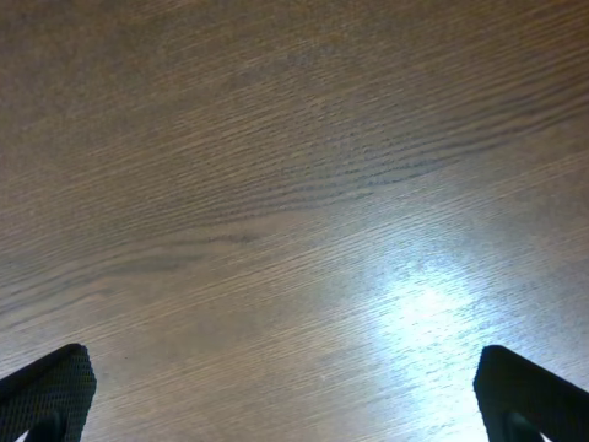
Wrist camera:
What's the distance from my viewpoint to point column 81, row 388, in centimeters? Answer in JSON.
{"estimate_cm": 8.9}
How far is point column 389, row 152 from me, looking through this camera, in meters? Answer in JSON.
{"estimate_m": 0.244}
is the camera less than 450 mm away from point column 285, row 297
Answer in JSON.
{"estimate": true}
